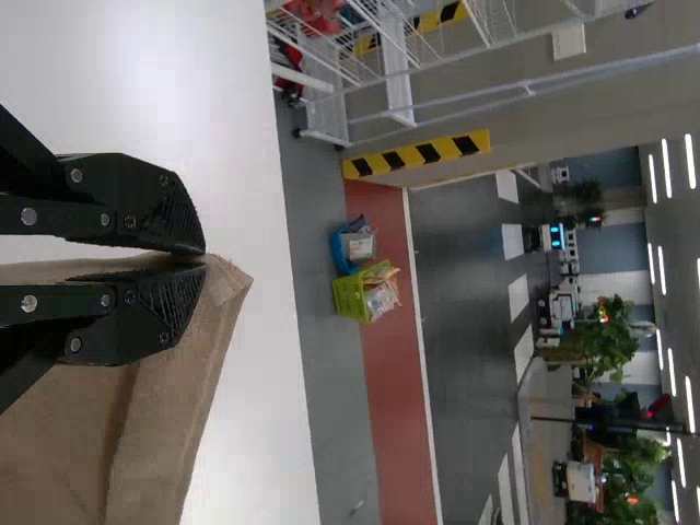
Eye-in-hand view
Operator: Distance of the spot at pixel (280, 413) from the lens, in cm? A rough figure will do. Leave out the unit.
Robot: 56
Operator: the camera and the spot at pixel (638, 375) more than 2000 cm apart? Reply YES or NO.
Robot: NO.
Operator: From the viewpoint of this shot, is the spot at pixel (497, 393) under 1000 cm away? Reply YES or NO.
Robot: YES.
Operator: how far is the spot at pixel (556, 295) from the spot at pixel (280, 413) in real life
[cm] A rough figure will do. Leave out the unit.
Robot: 927
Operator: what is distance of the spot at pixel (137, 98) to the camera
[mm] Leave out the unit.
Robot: 427
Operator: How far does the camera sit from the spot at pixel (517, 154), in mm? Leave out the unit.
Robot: 2250
